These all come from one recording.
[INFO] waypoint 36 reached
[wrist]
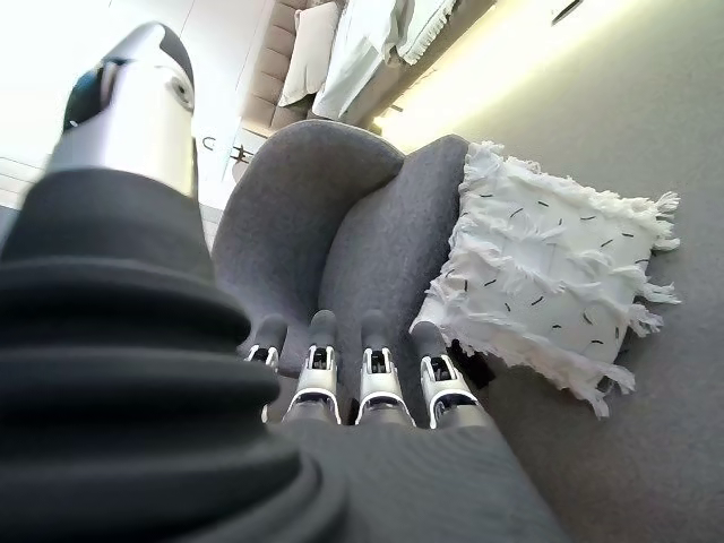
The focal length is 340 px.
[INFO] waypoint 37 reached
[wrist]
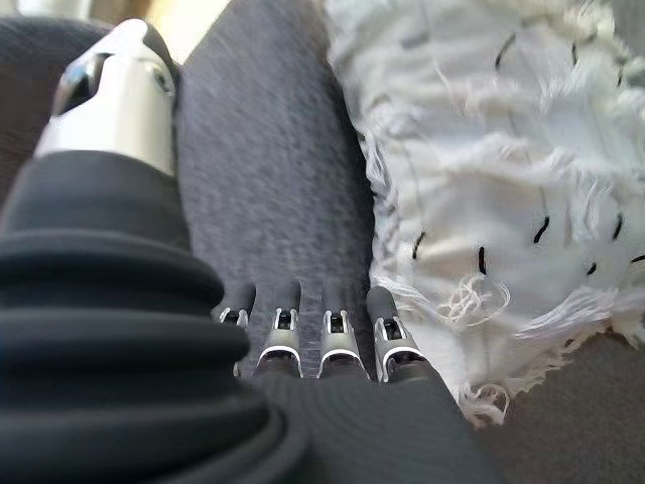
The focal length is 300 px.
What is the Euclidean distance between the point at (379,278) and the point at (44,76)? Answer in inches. roughly 18.1 inches
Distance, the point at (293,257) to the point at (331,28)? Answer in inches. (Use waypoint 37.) Best guess: 8.3 inches.
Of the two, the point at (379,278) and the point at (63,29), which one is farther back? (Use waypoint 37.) Looks like the point at (63,29).
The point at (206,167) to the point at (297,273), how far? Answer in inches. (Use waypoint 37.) Looks like 7.2 inches.
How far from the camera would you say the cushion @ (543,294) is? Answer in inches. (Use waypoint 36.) The camera is 23.7 inches from the cushion @ (543,294).
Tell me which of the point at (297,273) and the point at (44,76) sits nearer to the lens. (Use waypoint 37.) Going with the point at (297,273).
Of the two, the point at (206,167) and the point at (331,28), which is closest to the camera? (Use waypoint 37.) The point at (331,28) is in front.
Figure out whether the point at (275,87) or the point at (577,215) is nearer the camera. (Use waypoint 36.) The point at (577,215).
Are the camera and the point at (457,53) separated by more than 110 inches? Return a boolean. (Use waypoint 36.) False
